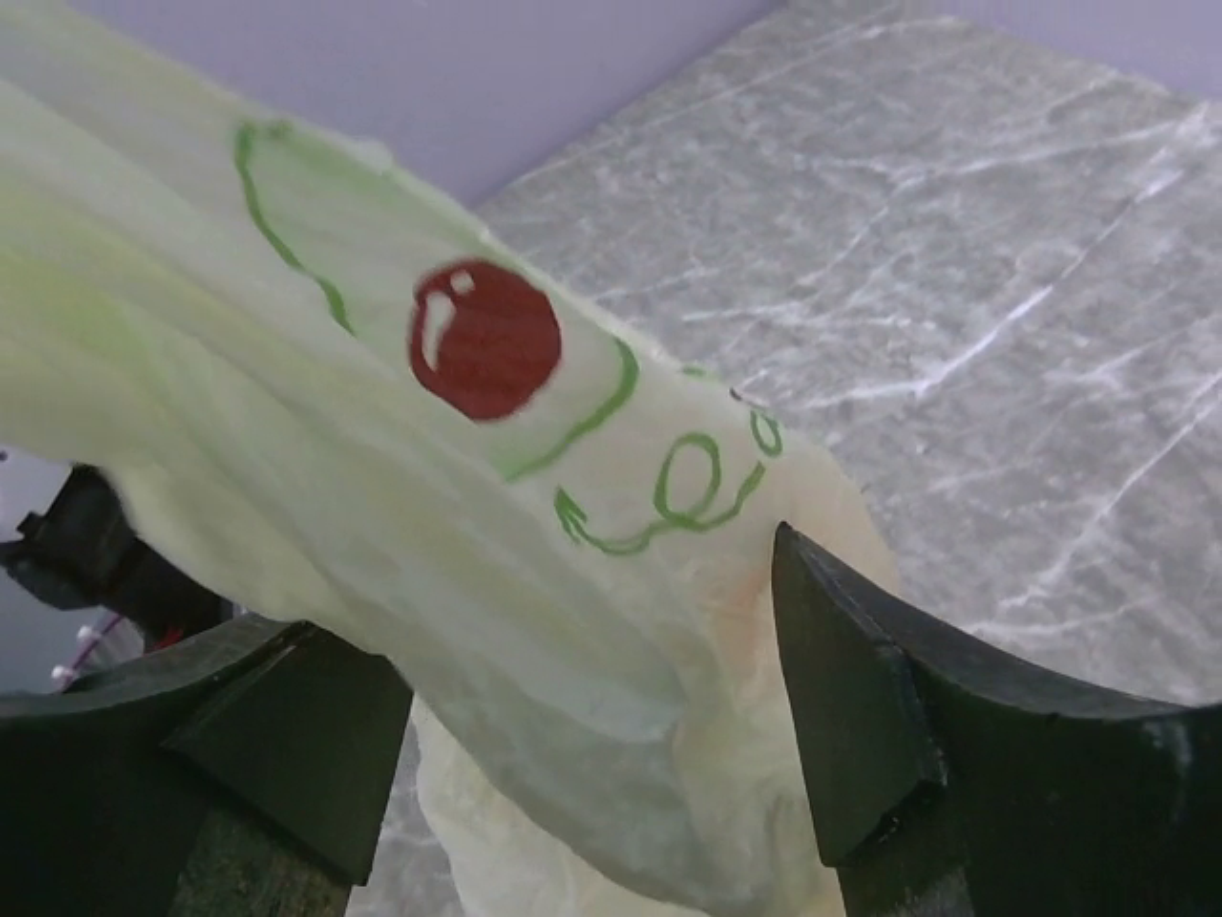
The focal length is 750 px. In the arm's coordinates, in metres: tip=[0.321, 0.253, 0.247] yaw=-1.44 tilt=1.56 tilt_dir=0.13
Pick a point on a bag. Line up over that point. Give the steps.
Bag: pixel (545, 606)
Going straight down, the gripper lands at: (820, 820)
Error right in the image ≈ 0.004 m
Error up in the image ≈ -0.027 m (measured in the arm's xy plane; from this camera angle, the point appears above the landing spot)
Image right, in the arm's axes = (cos(yaw), sin(yaw)) = (cos(-1.44), sin(-1.44)) = (0.130, -0.991)
Image up, in the arm's axes = (-sin(yaw), cos(yaw)) = (0.991, 0.130)
Move = error right × image right + error up × image up = 0.004 × (0.130, -0.991) + (-0.027) × (0.991, 0.130) = (-0.026, -0.007) m
Goal = tip + move = (0.321, 0.253) + (-0.026, -0.007) = (0.295, 0.246) m
Length of the move = √((-0.026)² + (-0.007)²) = 0.027 m
Lined up already (within 0.02 m)? 0.027 ≥ 0.02, so no
